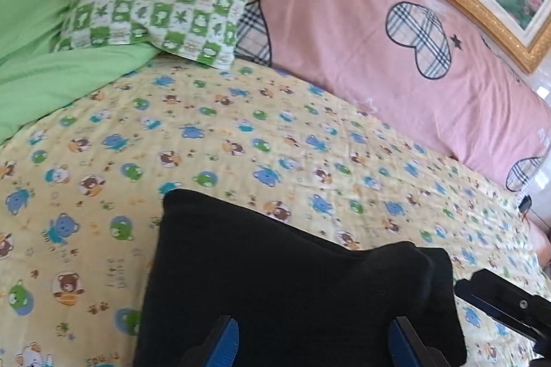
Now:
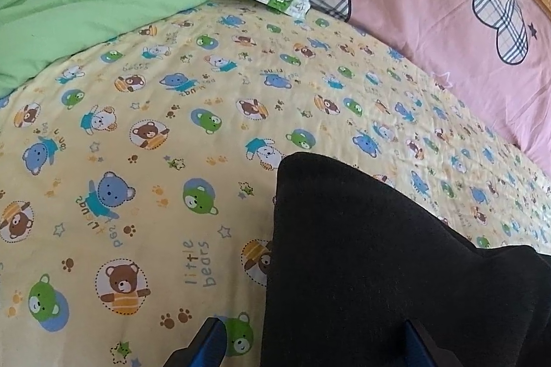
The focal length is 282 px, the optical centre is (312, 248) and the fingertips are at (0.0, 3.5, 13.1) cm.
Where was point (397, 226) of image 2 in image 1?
[246, 240]
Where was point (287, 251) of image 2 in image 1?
[161, 266]
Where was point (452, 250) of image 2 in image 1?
[305, 253]
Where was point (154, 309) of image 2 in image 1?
[85, 302]
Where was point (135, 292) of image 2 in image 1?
[75, 291]
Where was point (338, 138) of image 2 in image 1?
[239, 174]
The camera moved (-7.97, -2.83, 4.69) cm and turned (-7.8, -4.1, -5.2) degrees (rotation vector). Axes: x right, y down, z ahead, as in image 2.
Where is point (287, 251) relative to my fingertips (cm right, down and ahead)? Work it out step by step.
Match in image 1: (161, 266)
Lens distortion: too large to triangulate
Depth ≈ 12.3 cm
Right of the camera = (x - centre x) · depth / focal length = (287 - 312) · 12.3 / 282 = -1.1 cm
Down from the camera = (y - centre y) · depth / focal length = (251 - 248) · 12.3 / 282 = 0.1 cm
Offset = (right, down, depth) - fingertips = (-1.1, 0.1, 12.3) - (0.0, 3.5, 13.1) = (-1.1, -3.4, -0.8) cm
Would the fingertips close on that exact spot? no
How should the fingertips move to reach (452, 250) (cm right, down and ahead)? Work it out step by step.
Match in image 1: (305, 253)
Lens distortion: too large to triangulate
Depth ≈ 15.0 cm
Right of the camera ≈ 8.1 cm
Down from the camera ≈ 0.1 cm
Offset = (right, down, depth) - fingertips = (8.1, 0.1, 15.0) - (0.0, 3.5, 13.1) = (8.1, -3.4, 1.9) cm
Would the fingertips close on that exact spot? no
